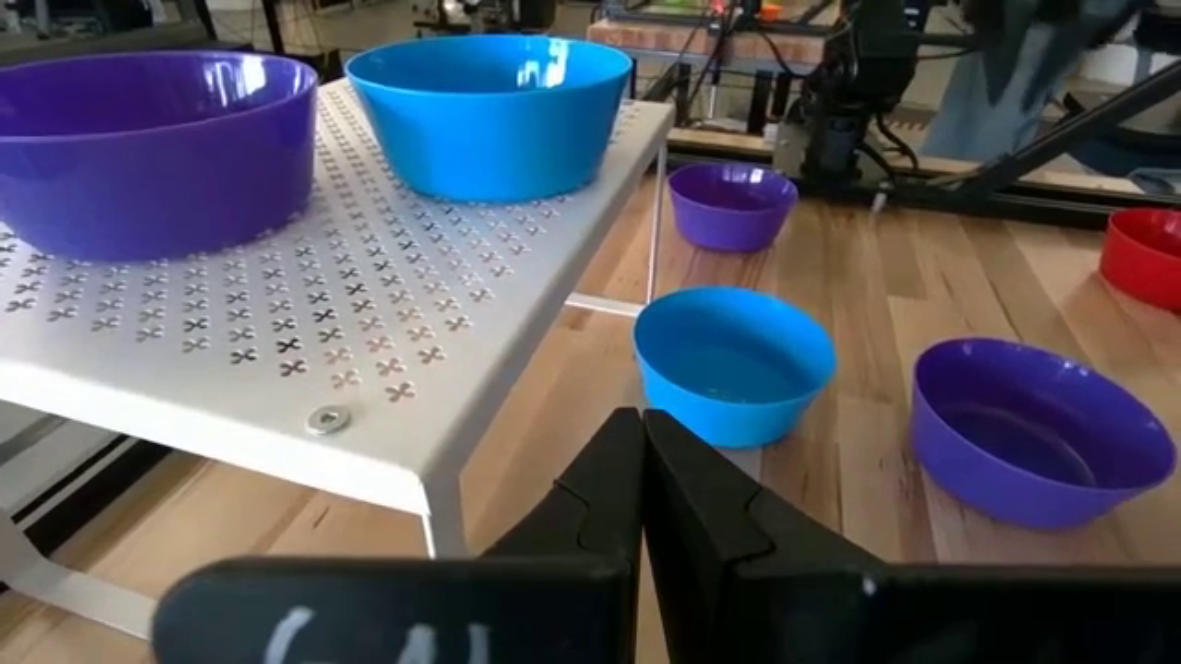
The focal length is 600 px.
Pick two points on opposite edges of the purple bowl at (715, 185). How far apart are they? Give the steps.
Real size ≈ 10.1 cm
Edges: (674, 203), (788, 211)
Size in pixels = √((788 − 674)² + (211 − 203)²) = 114 px
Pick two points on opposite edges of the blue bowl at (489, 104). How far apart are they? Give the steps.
Real size ≈ 9.7 cm
Edges: (369, 118), (613, 118)
Size in pixels = 613 − 369 = 244 px
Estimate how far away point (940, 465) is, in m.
0.32
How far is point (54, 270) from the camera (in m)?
0.20
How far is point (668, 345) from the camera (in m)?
0.41
